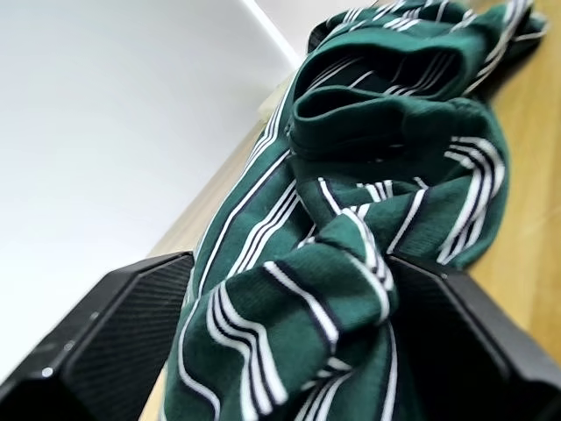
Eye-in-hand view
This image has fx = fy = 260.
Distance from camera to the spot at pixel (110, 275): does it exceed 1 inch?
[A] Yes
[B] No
A
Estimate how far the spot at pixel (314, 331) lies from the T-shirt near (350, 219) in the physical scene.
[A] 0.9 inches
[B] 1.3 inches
B
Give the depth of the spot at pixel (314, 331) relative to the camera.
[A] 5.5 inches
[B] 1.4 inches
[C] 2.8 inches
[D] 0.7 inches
C
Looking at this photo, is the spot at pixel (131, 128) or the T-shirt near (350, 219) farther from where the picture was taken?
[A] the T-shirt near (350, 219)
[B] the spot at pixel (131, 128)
B
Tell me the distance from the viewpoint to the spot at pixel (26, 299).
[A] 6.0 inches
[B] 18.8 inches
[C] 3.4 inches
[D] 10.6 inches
B
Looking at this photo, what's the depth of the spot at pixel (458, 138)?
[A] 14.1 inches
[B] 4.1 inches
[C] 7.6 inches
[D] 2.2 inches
B
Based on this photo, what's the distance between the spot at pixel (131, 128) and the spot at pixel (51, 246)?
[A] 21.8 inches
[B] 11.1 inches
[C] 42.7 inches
B
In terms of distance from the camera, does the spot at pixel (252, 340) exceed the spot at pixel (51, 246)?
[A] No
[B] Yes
A
